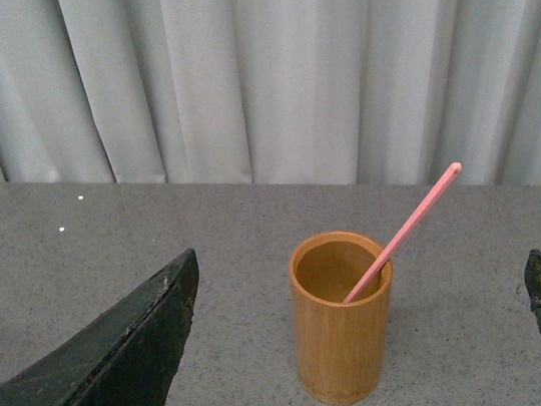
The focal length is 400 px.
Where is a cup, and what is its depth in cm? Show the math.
Position in the image: (339, 338)
Edge pixels: (294, 318), (387, 318)
Size in pixels = 387 − 294 = 93 px
True size ≈ 7.1 cm
Depth = focal length × true size ÷ size in pixels = 400 × 7.1 ÷ 93 = 30.5 cm
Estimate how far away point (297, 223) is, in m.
0.56
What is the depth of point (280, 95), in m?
0.59
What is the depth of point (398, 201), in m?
0.60
